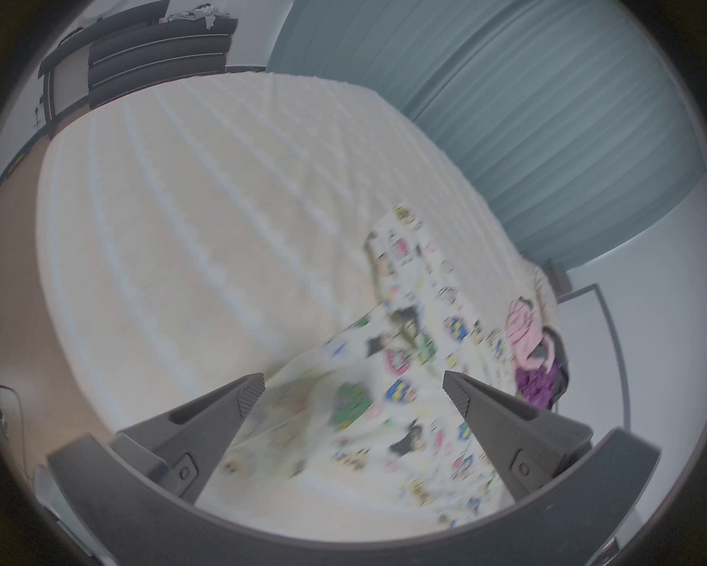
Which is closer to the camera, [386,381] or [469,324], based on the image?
[386,381]

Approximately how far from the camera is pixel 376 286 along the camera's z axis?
25.5cm

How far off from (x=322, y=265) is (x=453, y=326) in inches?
9.64

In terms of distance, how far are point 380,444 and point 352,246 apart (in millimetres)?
246

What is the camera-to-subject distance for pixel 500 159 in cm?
94.4

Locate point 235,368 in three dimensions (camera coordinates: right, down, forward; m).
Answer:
(-0.102, 0.074, 0.142)

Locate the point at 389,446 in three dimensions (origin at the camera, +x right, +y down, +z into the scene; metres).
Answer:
(0.041, 0.183, 0.171)

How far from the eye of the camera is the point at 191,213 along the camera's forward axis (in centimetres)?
16.3

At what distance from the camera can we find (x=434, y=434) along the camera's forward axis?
0.210m

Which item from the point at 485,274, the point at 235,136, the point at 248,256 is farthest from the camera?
the point at 485,274

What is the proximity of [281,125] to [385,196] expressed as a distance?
0.829 feet

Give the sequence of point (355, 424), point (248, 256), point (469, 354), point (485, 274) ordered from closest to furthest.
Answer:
1. point (355, 424)
2. point (248, 256)
3. point (469, 354)
4. point (485, 274)

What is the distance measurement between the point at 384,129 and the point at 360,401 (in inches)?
30.03

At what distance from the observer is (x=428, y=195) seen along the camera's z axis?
481 millimetres

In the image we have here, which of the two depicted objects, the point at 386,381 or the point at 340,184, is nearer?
the point at 386,381

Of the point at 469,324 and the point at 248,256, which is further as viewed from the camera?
the point at 469,324

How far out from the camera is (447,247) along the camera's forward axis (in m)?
0.416

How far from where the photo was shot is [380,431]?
0.568 ft

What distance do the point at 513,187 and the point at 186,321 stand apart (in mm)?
1695

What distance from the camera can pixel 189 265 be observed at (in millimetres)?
149

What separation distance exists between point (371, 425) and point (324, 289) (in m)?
0.158

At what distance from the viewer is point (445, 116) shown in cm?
94.7

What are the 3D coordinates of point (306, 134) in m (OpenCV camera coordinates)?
(-0.093, -0.296, 0.315)
